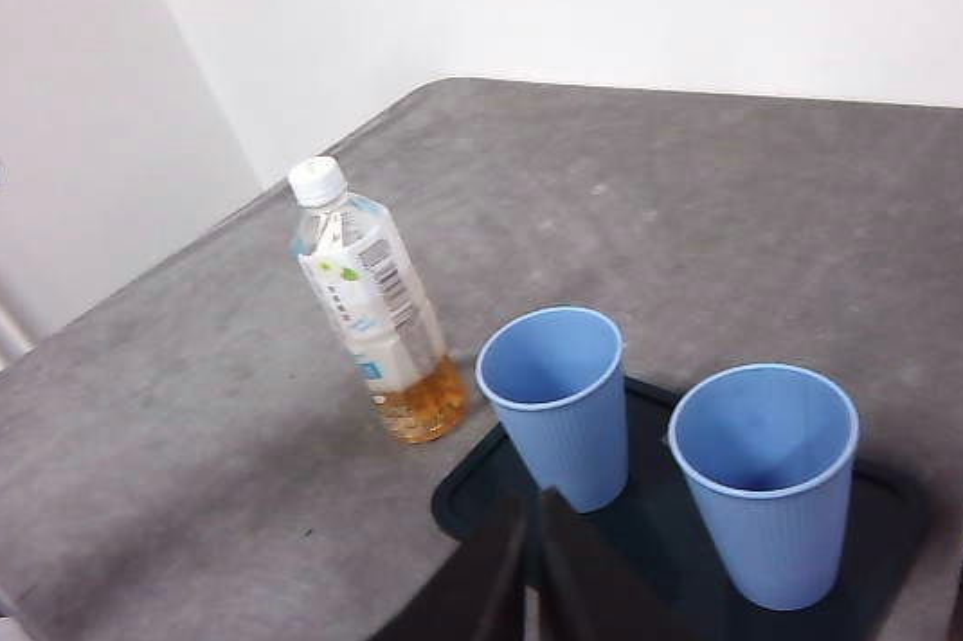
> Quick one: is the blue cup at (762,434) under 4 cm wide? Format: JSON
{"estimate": false}
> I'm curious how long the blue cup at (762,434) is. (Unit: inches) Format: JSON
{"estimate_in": 4.7}
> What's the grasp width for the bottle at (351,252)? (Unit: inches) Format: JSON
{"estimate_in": 2.4}
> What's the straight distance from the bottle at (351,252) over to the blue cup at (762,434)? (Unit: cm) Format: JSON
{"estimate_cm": 25.0}
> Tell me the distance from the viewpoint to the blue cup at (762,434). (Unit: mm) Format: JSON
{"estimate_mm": 423}
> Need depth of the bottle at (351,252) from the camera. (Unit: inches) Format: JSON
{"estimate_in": 18.5}
